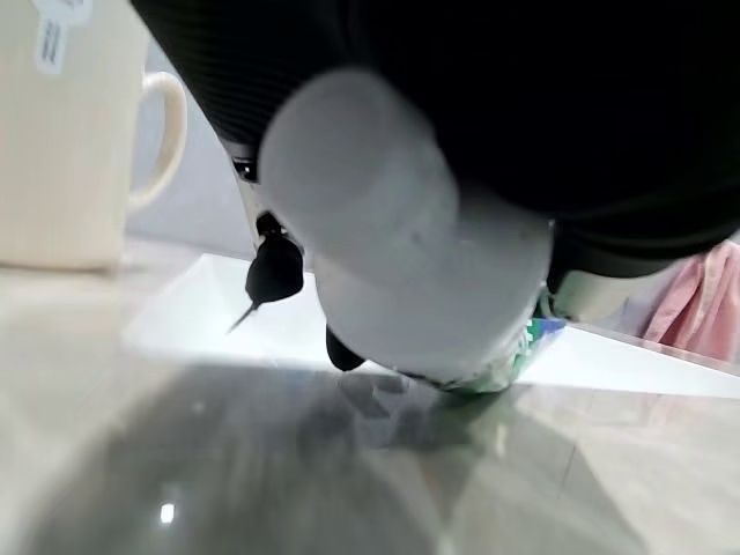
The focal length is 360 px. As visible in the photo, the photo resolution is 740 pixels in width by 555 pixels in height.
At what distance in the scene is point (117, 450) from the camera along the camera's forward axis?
71mm

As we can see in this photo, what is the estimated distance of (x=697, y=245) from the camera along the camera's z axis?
72 mm

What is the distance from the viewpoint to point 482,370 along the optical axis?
0.103 m

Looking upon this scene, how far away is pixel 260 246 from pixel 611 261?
0.104m

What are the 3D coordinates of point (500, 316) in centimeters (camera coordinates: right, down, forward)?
(2.6, 0.3, 7.7)

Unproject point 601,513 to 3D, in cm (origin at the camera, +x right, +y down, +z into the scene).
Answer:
(6.2, 5.9, 10.0)

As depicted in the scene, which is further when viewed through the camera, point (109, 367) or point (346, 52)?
point (109, 367)

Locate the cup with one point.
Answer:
(58,127)

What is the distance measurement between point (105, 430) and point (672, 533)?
148 millimetres

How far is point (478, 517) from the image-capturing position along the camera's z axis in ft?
0.265

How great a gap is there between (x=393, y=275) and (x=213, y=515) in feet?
0.190

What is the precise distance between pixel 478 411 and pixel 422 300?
8.5 cm

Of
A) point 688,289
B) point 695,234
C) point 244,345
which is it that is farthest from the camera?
point 688,289

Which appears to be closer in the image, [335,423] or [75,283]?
[335,423]

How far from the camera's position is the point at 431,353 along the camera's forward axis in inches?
3.17

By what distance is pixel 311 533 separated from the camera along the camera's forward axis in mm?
71

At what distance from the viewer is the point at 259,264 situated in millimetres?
115

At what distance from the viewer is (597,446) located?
15.6cm
